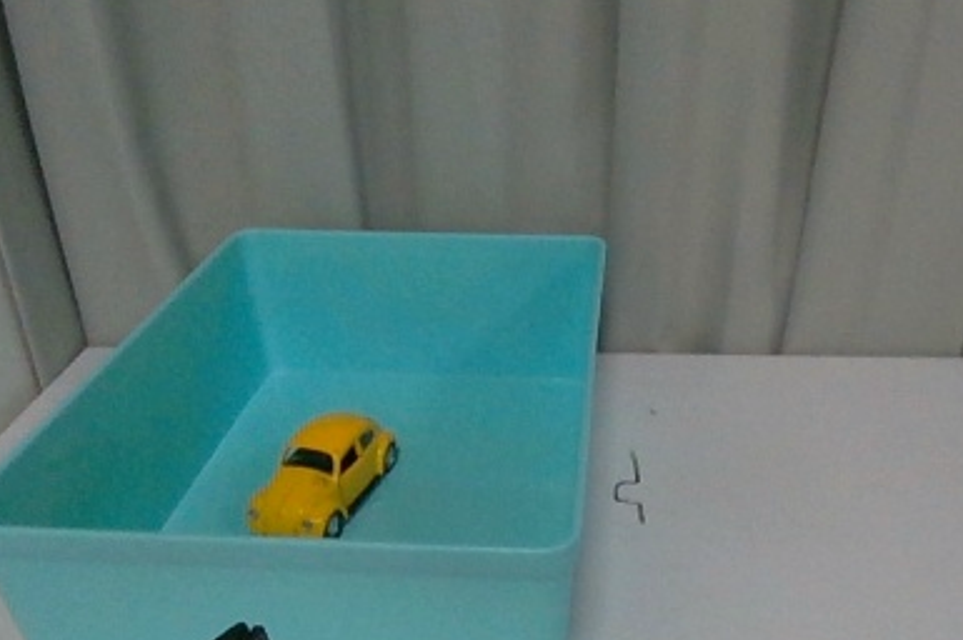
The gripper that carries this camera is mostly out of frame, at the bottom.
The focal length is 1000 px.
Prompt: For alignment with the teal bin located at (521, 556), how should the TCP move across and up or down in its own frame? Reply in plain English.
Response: It's 1 inch left and 6 inches down.

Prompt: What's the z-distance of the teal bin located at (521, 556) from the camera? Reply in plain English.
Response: Roughly 14 inches.

